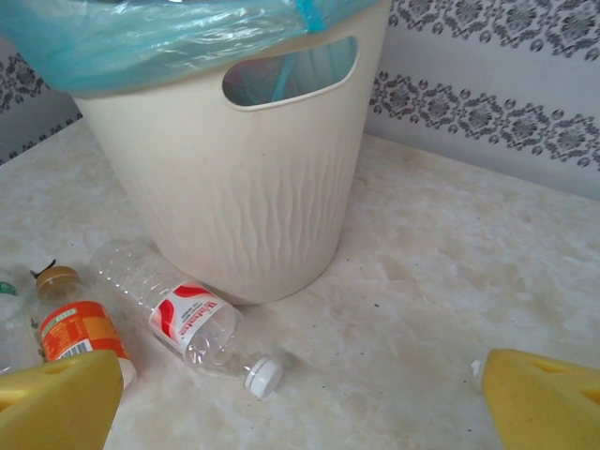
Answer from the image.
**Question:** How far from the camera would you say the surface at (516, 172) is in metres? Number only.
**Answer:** 0.552

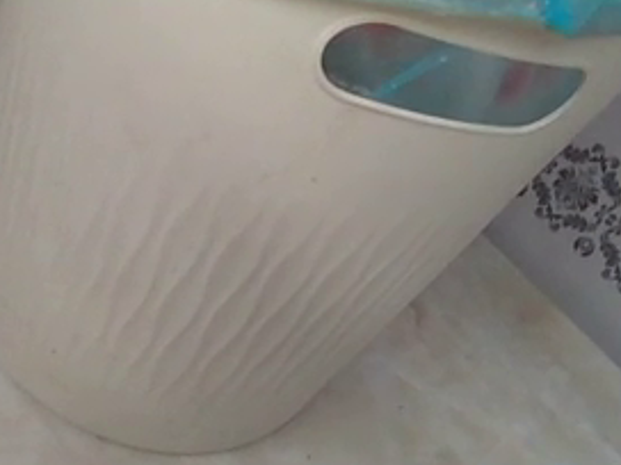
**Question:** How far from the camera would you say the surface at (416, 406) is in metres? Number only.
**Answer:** 0.547

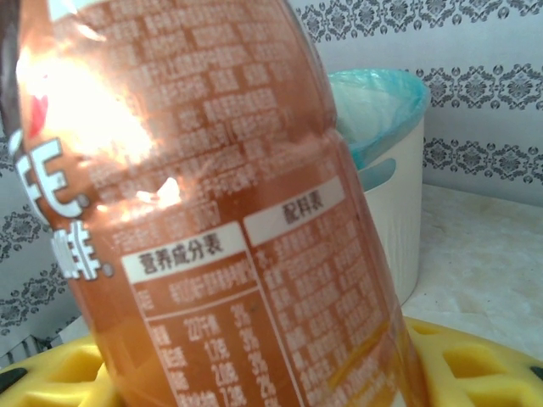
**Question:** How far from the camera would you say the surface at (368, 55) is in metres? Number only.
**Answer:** 0.628

